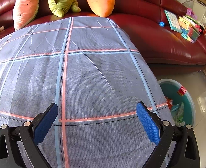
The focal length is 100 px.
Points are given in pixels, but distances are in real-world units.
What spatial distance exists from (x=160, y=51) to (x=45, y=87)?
576mm

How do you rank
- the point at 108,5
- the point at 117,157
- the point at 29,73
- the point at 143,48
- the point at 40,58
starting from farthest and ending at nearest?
1. the point at 108,5
2. the point at 143,48
3. the point at 40,58
4. the point at 29,73
5. the point at 117,157

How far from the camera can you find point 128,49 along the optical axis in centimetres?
24.6

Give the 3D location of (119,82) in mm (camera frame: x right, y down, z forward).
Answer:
(33, -4, 186)

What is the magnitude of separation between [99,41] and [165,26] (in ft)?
3.533

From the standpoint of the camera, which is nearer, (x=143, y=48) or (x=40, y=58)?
(x=40, y=58)

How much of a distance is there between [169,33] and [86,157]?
34.52 inches

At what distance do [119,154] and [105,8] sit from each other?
0.811m

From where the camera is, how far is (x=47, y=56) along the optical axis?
20.5 cm

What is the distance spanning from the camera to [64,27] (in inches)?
11.62

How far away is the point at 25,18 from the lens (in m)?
0.424

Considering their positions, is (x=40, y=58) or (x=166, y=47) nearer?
(x=40, y=58)

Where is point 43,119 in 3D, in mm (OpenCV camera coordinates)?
(-55, 35, 73)

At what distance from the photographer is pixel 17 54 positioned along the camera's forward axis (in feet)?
0.656

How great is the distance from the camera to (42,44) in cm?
23.1

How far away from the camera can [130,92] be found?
0.580ft

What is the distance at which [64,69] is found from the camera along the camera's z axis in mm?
189

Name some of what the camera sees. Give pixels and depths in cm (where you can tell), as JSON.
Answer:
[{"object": "red wrapper", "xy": [182, 90]}, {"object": "teal bin", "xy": [189, 110]}, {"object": "dark red sofa", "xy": [153, 38], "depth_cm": 46.8}]
